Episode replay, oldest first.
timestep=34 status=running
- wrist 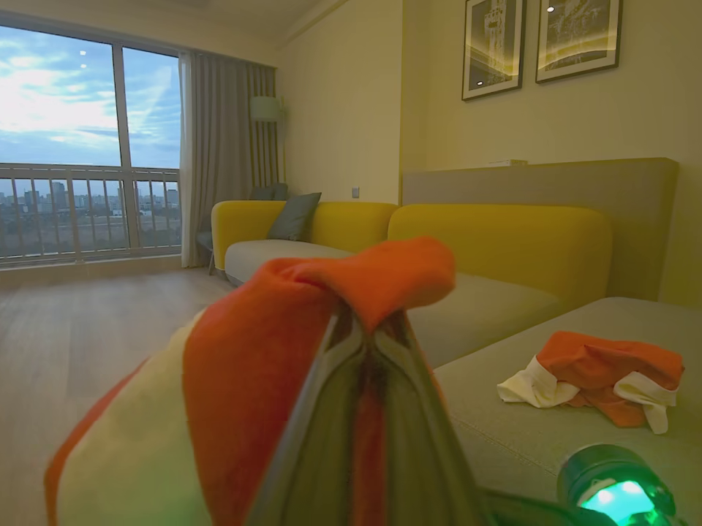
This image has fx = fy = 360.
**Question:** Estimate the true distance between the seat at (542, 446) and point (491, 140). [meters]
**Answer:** 2.15

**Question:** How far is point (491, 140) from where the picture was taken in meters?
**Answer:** 2.24

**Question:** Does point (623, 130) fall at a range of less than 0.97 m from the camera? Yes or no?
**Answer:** no

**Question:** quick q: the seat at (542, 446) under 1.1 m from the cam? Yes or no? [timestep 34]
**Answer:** yes

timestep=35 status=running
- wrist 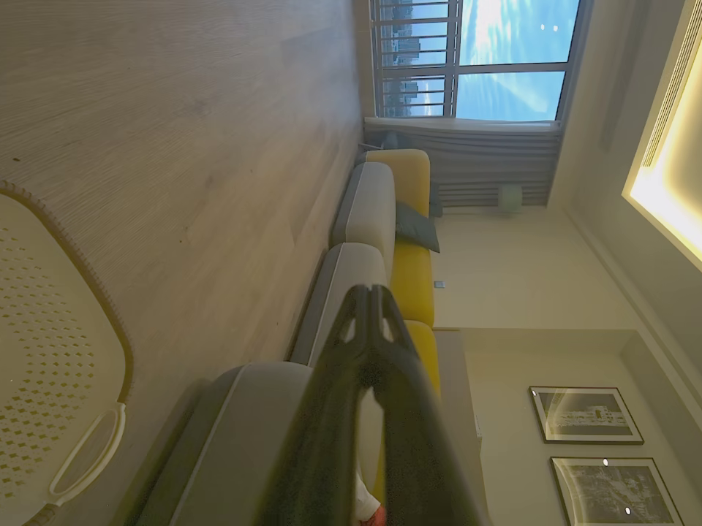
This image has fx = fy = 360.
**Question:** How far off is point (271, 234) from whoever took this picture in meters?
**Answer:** 1.32

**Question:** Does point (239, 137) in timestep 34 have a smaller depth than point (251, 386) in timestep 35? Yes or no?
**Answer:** no

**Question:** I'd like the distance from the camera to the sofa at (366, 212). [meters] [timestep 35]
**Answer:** 2.27

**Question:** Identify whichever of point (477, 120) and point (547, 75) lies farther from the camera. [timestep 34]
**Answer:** point (477, 120)

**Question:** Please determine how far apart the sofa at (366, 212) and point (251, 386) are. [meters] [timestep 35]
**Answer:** 1.63

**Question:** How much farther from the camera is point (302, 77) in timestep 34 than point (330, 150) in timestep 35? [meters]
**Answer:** 1.20

